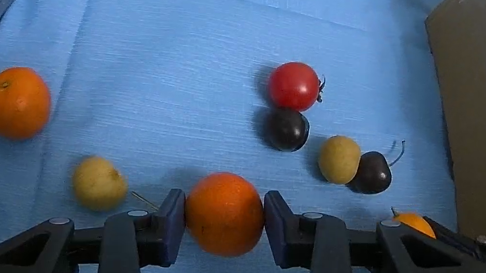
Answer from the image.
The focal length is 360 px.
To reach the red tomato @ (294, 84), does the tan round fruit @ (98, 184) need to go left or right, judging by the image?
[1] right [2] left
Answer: [1]
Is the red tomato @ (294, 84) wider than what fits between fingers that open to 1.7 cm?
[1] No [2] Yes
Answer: [2]
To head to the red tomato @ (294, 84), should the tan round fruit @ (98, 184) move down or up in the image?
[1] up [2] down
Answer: [1]
